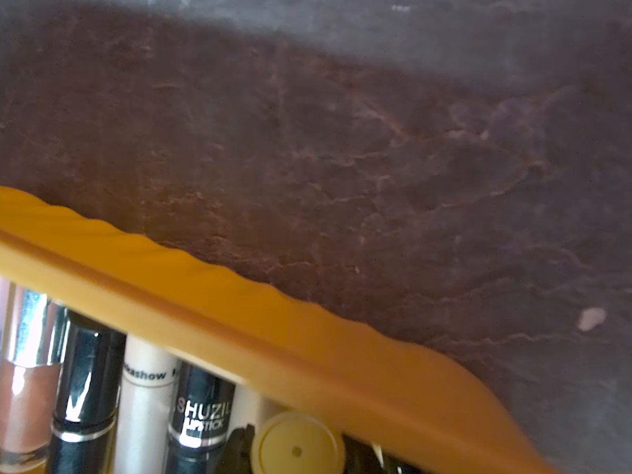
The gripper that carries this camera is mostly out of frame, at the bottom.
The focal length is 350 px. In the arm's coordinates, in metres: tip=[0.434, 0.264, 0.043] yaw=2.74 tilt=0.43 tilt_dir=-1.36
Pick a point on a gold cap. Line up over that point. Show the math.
Gold cap: pixel (296, 453)
Where the gripper would land: (298, 450)
Gap right in the picture ~ 0.004 m
Gap up in the picture ~ 0.014 m
Picture right, in the arm's axes = (cos(yaw), sin(yaw)) = (cos(2.74), sin(2.74)) = (-0.920, 0.391)
Picture up, in the arm's axes = (-sin(yaw), cos(yaw)) = (-0.391, -0.920)
Move = gap right * picture right + gap up * picture up = 0.004 * (-0.920, 0.391) + 0.014 * (-0.391, -0.920) = (-0.009, -0.011) m
Target = tip + move = (0.434, 0.264) + (-0.009, -0.011) = (0.425, 0.253) m
Distance to move = sqrt((-0.009)**2 + (-0.011)**2) = 0.014 m
Lined up before moving (within 0.02 m)? 0.014 < 0.02, so yes
